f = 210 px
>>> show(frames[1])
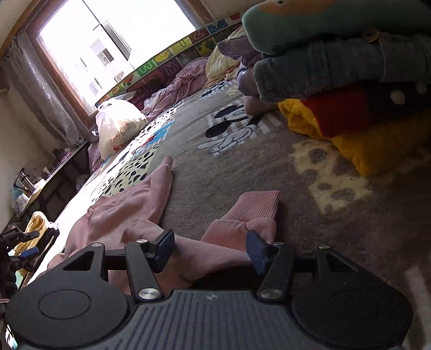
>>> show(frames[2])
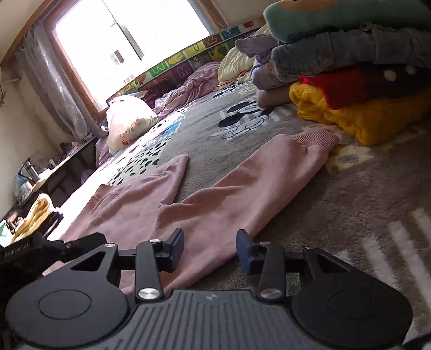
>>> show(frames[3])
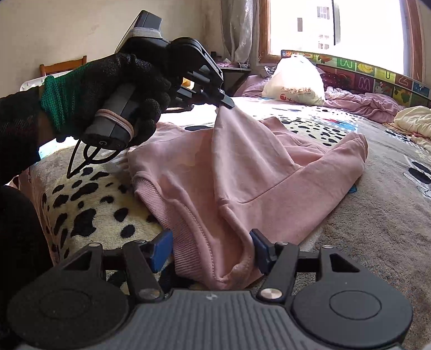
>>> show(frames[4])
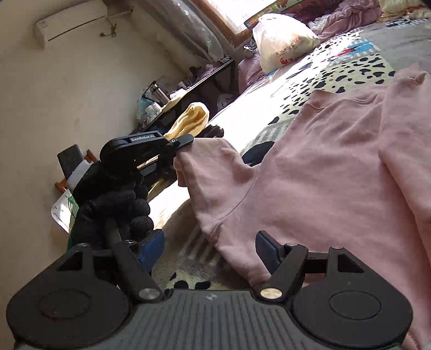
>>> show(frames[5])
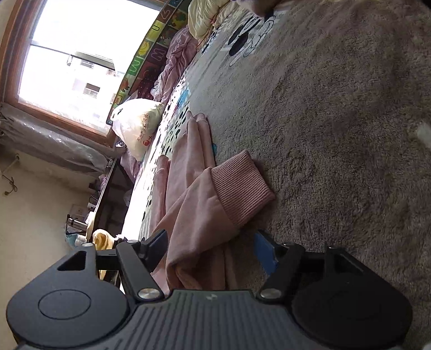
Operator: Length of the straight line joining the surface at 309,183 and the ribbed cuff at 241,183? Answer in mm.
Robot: 58 millimeters
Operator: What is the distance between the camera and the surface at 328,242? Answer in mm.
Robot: 95 millimeters
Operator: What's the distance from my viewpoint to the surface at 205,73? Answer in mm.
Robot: 553 millimeters
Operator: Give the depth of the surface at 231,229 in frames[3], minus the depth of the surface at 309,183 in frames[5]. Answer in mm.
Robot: 35 millimeters
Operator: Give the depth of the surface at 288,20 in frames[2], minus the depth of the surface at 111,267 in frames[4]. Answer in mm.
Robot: 92 millimeters
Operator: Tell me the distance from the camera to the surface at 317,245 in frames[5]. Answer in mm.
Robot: 100 millimeters
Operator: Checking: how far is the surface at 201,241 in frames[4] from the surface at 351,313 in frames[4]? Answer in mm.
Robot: 239 millimeters
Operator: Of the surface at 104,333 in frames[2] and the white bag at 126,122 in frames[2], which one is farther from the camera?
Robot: the white bag at 126,122 in frames[2]
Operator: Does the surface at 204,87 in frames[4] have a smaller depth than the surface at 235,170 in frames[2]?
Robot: no
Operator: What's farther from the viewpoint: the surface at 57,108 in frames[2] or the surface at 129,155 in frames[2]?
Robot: the surface at 57,108 in frames[2]
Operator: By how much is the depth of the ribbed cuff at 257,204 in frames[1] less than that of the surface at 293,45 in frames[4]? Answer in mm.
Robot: 694 millimeters
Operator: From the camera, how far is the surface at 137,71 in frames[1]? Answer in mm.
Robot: 1534 millimeters
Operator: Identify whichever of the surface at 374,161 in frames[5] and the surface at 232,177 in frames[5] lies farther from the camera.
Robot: the surface at 232,177 in frames[5]
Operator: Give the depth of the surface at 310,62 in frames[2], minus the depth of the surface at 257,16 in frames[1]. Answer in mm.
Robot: 46 millimeters
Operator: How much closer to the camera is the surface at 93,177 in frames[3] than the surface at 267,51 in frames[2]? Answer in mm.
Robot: 121 millimeters
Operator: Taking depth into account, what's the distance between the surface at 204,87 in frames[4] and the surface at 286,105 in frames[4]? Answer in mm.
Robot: 1927 millimeters
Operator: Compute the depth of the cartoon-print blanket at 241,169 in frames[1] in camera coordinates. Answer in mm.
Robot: 284 millimeters
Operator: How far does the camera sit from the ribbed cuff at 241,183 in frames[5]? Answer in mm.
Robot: 164 millimeters
